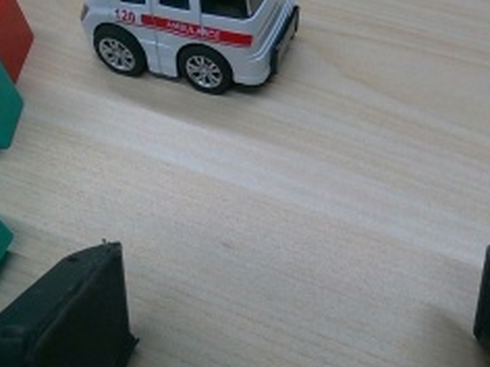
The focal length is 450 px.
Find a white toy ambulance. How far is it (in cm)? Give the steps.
Pixel: (204, 36)
Edges: (92, 41), (289, 41)
Span in pixels = 289 - 92 = 197 px
Real span ≈ 6.0 cm
Distance from the camera = focal length · real span / span in pixels = 450 · 6.0 / 197 = 13.7 cm
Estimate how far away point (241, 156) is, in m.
0.128
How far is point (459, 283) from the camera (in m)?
0.110
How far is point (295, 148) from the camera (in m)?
0.130
